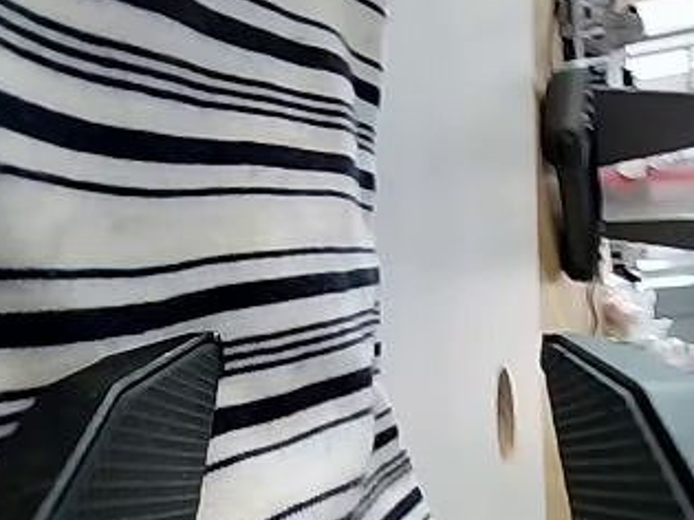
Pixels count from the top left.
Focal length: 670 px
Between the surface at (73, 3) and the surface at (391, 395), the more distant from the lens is the surface at (391, 395).
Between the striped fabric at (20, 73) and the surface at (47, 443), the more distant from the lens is the striped fabric at (20, 73).
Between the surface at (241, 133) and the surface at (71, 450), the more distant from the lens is the surface at (241, 133).
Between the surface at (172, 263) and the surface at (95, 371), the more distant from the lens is the surface at (172, 263).
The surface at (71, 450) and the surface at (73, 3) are 6 centimetres apart.
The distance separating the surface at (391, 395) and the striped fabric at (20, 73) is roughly 12 centimetres.
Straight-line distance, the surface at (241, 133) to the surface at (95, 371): 6 centimetres.
